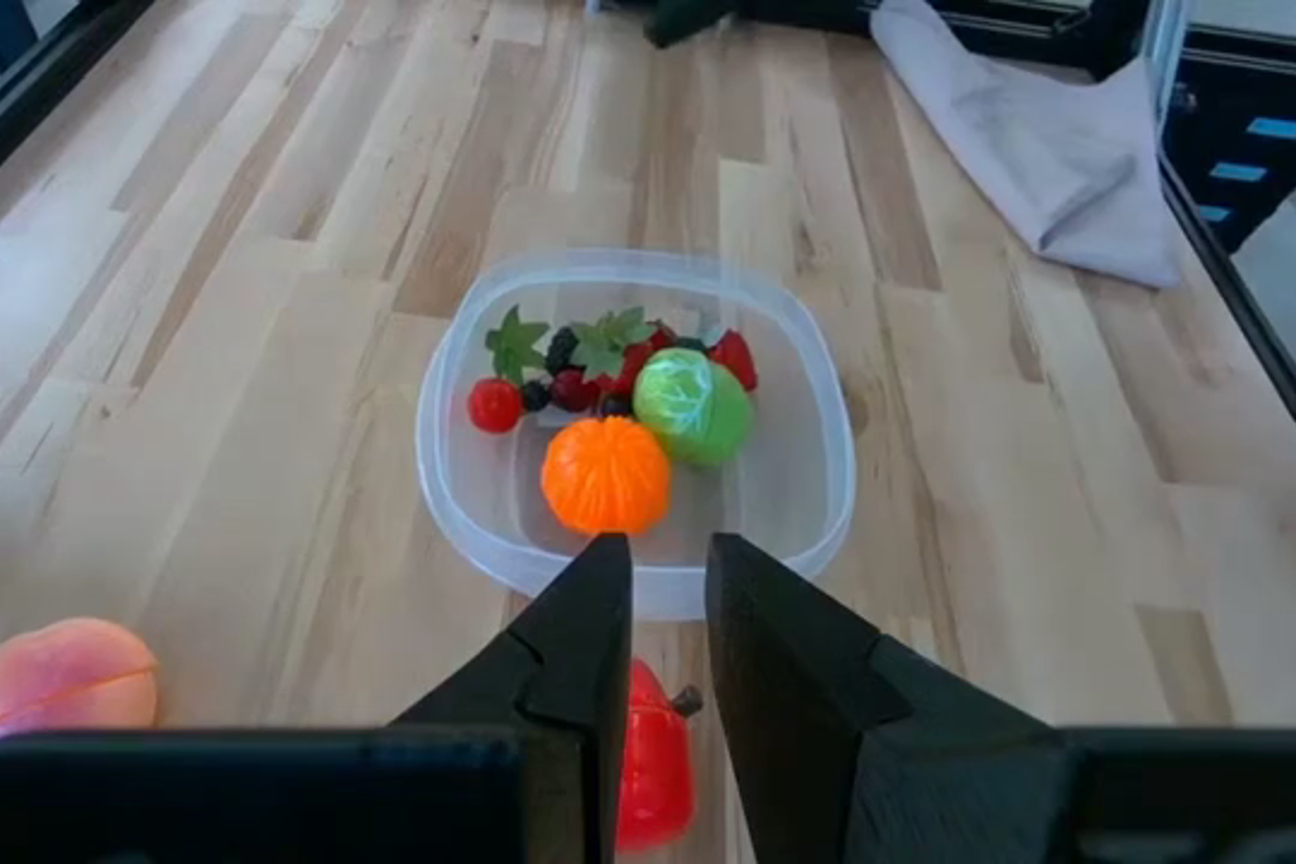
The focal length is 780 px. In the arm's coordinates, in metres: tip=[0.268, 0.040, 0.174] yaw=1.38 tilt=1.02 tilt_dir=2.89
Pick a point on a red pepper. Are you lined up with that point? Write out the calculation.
Red pepper: at (649, 745)
Going straight down, the gripper lands at: (587, 851)
Error right in the picture ~ 0.017 m
Error up in the picture ~ 0.024 m
Picture right, in the arm's axes = (cos(yaw), sin(yaw)) = (cos(1.38), sin(1.38)) = (0.190, 0.982)
Picture up, in the arm's axes = (-sin(yaw), cos(yaw)) = (-0.982, 0.190)
Move = error right * picture right + error up * picture up = 0.017 * (0.190, 0.982) + 0.024 * (-0.982, 0.190) = (-0.020, 0.021) m
Target = tip + move = (0.268, 0.040) + (-0.020, 0.021) = (0.248, 0.061) m
Distance to move = sqrt((-0.020)**2 + 0.021**2) = 0.029 m
Lined up (within 0.02 m)? 0.029 >= 0.02, so no
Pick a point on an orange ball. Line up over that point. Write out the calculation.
Orange ball: at (606, 476)
Going straight down, the gripper lands at: (587, 851)
Error right in the picture ~ 0.002 m
Error up in the picture ~ 0.125 m
Picture right, in the arm's axes = (cos(yaw), sin(yaw)) = (cos(1.38), sin(1.38)) = (0.190, 0.982)
Picture up, in the arm's axes = (-sin(yaw), cos(yaw)) = (-0.982, 0.190)
Move = error right * picture right + error up * picture up = 0.002 * (0.190, 0.982) + 0.125 * (-0.982, 0.190) = (-0.122, 0.026) m
Target = tip + move = (0.268, 0.040) + (-0.122, 0.026) = (0.146, 0.066) m
Distance to move = sqrt((-0.122)**2 + 0.026**2) = 0.125 m
Lined up to begin with (within 0.02 m)? 0.125 >= 0.02, so no
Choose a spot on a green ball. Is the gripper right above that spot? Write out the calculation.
Green ball: at (694, 402)
Going straight down, the gripper lands at: (587, 851)
Error right in the picture ~ 0.038 m
Error up in the picture ~ 0.156 m
Picture right, in the arm's axes = (cos(yaw), sin(yaw)) = (cos(1.38), sin(1.38)) = (0.190, 0.982)
Picture up, in the arm's axes = (-sin(yaw), cos(yaw)) = (-0.982, 0.190)
Move = error right * picture right + error up * picture up = 0.038 * (0.190, 0.982) + 0.156 * (-0.982, 0.190) = (-0.146, 0.067) m
Target = tip + move = (0.268, 0.040) + (-0.146, 0.067) = (0.122, 0.107) m
Distance to move = sqrt((-0.146)**2 + 0.067**2) = 0.161 m
Lined up (within 0.02 m)? 0.161 >= 0.02, so no
